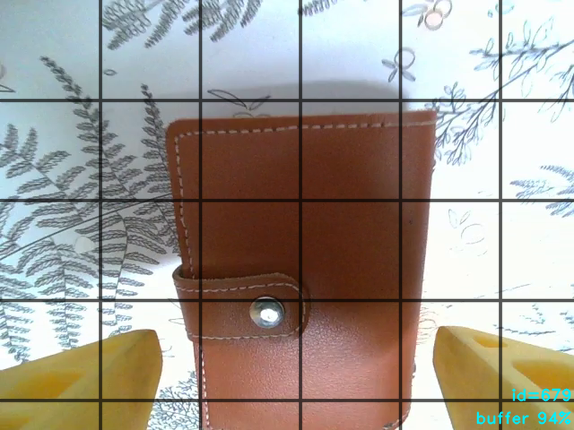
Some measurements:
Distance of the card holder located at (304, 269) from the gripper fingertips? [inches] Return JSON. {"estimate_in": 0.8}
